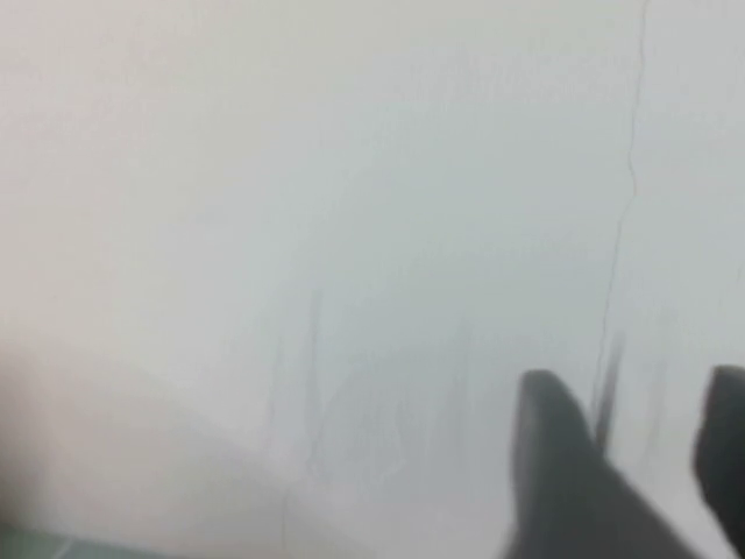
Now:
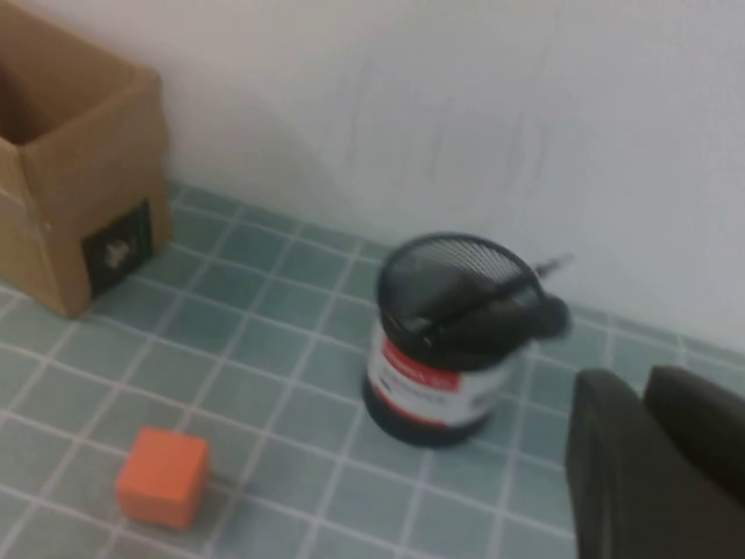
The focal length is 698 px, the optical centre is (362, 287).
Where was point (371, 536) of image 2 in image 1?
out of view
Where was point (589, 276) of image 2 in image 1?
out of view
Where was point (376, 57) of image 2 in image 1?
[362, 232]
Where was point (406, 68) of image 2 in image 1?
[411, 241]
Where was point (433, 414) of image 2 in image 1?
out of view
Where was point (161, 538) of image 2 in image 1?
out of view
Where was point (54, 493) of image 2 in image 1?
out of view
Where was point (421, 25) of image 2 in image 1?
[426, 170]
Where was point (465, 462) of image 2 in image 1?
out of view
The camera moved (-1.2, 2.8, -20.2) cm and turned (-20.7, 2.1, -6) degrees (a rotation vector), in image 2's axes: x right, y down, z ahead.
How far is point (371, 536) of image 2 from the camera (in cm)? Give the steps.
In image 1: out of view, so can't triangulate
Depth ≈ 38.0 cm
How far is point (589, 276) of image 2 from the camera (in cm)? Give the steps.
In image 1: out of view, so can't triangulate
Depth ≈ 51.7 cm
